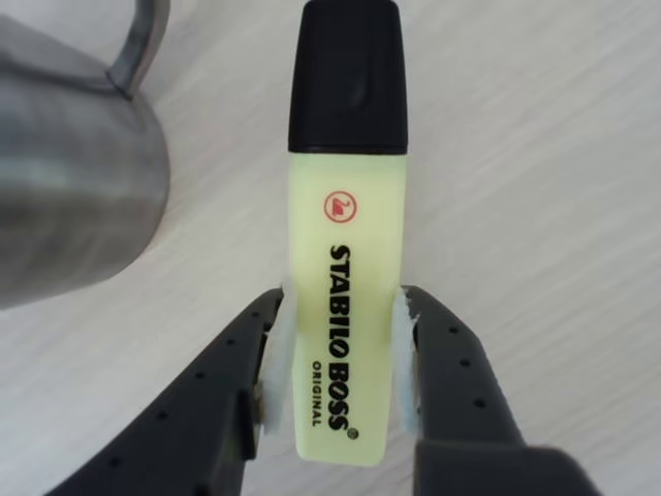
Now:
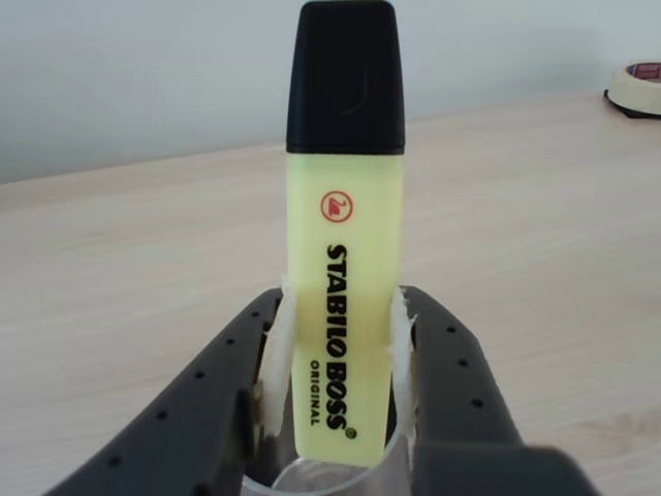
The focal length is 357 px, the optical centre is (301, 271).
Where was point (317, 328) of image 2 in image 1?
moved
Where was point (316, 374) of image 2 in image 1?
moved
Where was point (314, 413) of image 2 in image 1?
moved
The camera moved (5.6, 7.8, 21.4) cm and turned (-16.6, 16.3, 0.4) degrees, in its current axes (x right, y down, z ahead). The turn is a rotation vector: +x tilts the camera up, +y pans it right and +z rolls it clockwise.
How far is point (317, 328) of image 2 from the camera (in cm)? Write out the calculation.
Match in image 1: it moved, so can't triangulate
Depth ≈ 12.4 cm
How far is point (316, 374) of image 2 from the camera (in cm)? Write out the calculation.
Match in image 1: it moved, so can't triangulate
Depth ≈ 12.9 cm
